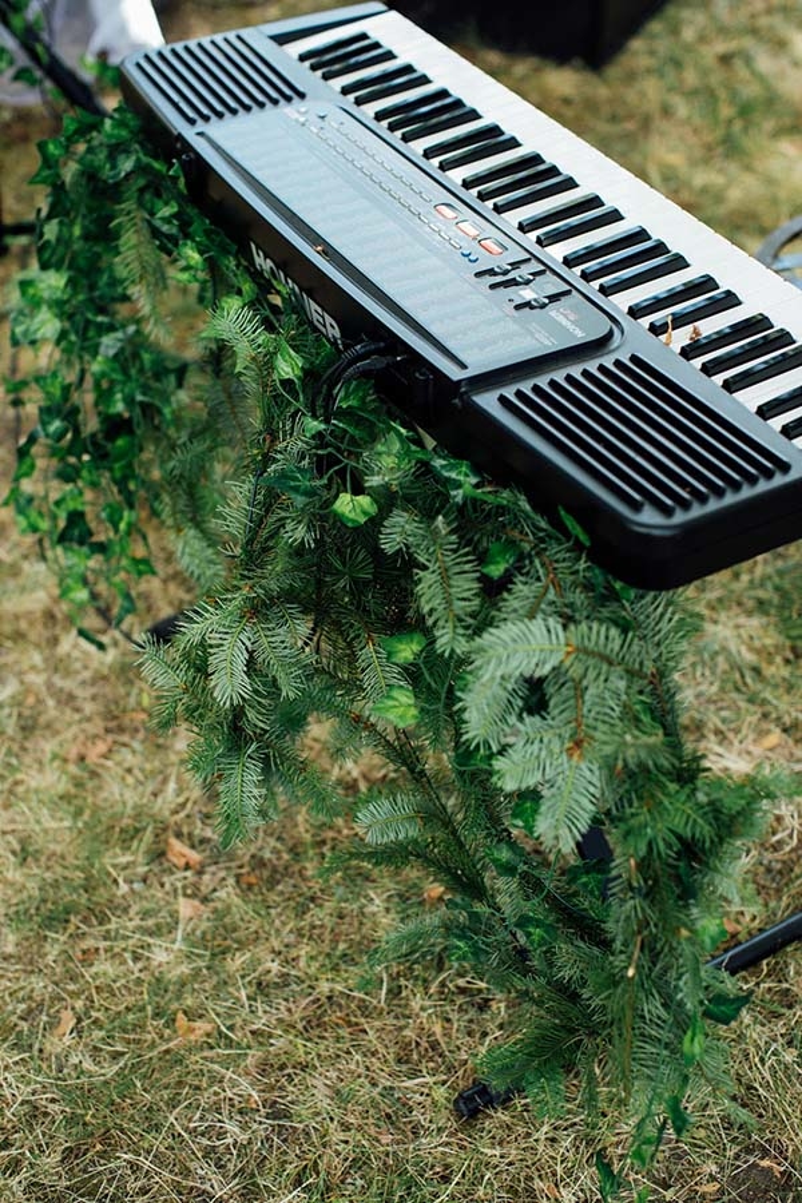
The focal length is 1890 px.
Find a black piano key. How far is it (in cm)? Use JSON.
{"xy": [726, 336], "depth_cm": 146.0}
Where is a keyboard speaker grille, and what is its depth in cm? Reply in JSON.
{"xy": [644, 436], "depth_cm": 136.3}
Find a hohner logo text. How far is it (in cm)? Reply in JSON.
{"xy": [300, 296], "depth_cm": 159.3}
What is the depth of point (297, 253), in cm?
154.6
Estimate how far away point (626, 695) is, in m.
1.340
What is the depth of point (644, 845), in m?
1.325
